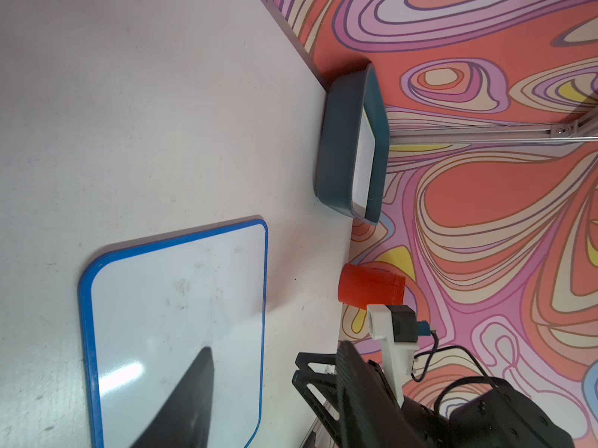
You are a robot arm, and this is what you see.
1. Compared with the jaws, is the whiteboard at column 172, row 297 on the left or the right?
Left
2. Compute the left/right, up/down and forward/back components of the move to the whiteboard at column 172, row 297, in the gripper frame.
Left: 82 mm, down: 66 mm, forward: 103 mm
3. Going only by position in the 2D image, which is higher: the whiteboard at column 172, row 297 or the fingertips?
The whiteboard at column 172, row 297
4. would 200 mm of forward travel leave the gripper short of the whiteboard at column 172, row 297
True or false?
False
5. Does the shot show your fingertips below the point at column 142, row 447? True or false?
False
